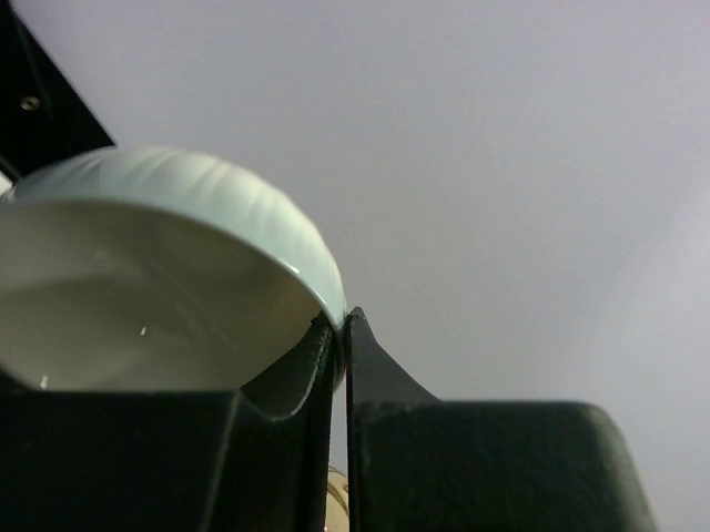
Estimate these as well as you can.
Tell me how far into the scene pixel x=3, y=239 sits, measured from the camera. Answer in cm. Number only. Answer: 12.5
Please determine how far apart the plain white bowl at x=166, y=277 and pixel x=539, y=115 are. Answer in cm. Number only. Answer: 40.0
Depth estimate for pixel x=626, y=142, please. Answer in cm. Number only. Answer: 43.5
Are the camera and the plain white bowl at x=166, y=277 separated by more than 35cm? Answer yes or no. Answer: No
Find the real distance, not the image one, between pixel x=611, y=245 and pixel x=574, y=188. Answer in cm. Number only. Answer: 7.3
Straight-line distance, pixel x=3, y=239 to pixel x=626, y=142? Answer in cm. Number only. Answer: 50.0
